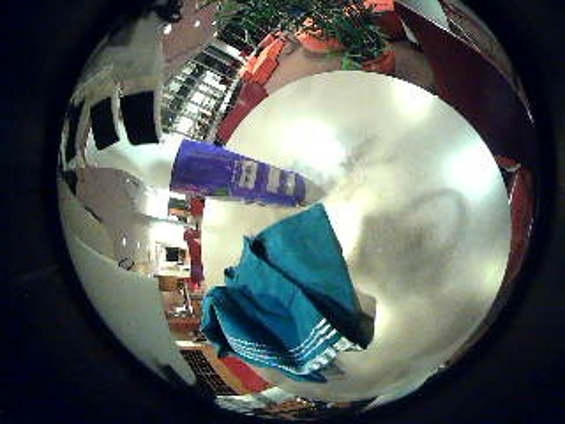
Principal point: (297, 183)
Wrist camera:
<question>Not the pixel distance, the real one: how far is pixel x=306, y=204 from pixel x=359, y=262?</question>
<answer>roughly 9.3 cm</answer>
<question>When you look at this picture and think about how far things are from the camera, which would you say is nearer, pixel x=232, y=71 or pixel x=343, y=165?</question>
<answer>Should be pixel x=343, y=165.</answer>
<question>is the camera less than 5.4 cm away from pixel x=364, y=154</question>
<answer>Nope</answer>
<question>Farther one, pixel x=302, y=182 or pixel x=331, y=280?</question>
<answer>Pixel x=302, y=182 is farther.</answer>
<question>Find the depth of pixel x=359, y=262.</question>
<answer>10.8 cm or so.</answer>
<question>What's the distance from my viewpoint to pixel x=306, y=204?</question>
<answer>Roughly 17.0 cm.</answer>
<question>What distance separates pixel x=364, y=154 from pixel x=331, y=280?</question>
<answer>About 13.9 cm apart.</answer>
